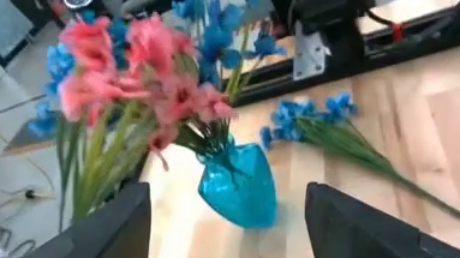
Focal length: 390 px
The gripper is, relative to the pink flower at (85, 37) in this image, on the right.
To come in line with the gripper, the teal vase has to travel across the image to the left.
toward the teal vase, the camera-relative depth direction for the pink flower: farther
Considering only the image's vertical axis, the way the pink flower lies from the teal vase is up.
